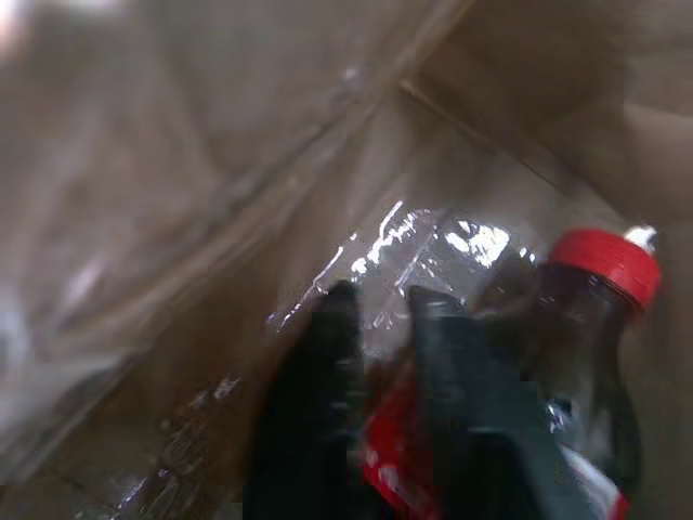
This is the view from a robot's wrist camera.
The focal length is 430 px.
How far back from the lens is pixel (379, 257) in centimeters?
Approx. 12.4 cm.

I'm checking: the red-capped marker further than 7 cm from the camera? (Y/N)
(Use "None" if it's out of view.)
None

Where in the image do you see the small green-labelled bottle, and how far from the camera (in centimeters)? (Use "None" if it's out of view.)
None

Where in the image do you see the cola bottle, and how far from the camera (in centimeters)? (Use "None" if it's out of view.)
(575, 358), 8.5 cm

Can you tell how far pixel (611, 378) is from the camera in centimeters?
Approx. 8.4 cm.

